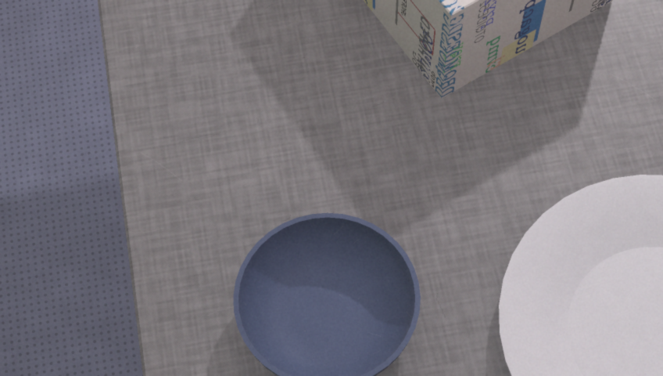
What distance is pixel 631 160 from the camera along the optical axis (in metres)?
0.800

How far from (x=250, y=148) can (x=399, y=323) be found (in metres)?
0.156

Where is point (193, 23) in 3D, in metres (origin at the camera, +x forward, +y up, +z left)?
(0.853, 0.111, 0.093)

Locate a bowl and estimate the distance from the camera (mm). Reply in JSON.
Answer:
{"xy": [327, 298], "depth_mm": 756}

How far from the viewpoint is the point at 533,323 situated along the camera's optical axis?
2.420 ft

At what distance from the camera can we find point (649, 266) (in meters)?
0.762

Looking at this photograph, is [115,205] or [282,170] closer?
[282,170]

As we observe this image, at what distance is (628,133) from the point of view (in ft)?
2.654

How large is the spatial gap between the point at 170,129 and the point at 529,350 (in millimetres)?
269

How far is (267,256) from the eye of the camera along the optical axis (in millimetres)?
752

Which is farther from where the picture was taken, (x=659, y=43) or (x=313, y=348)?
(x=659, y=43)

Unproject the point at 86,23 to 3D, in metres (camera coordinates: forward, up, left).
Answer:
(1.913, 0.249, 0.371)

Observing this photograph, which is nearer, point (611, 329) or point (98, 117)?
point (611, 329)

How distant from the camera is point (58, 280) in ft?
5.642

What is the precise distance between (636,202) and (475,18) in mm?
149

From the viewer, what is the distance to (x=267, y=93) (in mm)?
827

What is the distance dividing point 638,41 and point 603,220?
14.3 centimetres

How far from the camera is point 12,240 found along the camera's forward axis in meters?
1.748
